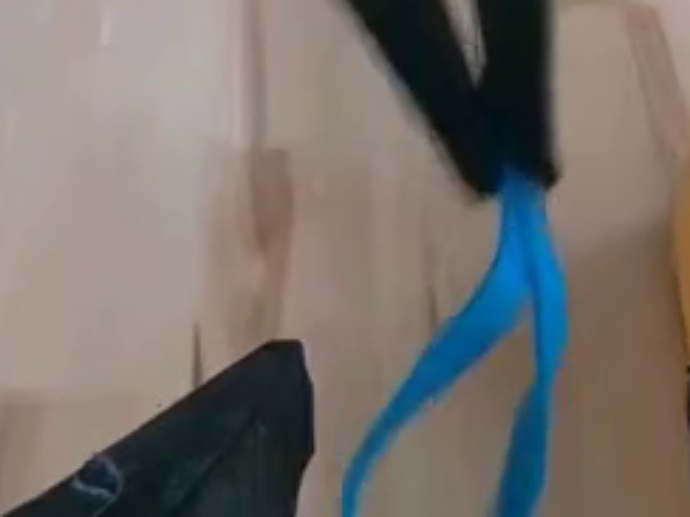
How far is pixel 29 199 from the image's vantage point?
237 millimetres

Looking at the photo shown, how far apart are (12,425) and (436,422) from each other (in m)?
0.093

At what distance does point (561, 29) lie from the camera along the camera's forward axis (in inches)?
10.22

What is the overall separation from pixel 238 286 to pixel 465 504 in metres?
0.073

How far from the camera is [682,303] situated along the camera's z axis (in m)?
0.212

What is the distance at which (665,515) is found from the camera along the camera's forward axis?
19.4cm

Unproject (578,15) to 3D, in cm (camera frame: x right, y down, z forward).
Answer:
(6.8, -7.1, 26.3)

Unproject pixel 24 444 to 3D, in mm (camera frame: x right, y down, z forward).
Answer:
(-69, 40, 207)

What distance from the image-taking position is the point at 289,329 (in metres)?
0.218

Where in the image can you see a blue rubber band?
(462, 433)

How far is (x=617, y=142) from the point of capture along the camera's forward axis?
0.241 m

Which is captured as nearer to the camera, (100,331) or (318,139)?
(100,331)

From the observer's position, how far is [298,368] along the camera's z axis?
101 mm

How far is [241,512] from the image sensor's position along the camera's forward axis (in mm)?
81

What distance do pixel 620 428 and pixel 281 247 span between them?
0.091 m

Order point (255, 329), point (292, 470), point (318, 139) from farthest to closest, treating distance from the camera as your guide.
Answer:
point (318, 139), point (255, 329), point (292, 470)

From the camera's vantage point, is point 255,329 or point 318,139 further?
point 318,139

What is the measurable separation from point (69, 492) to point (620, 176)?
7.59 inches
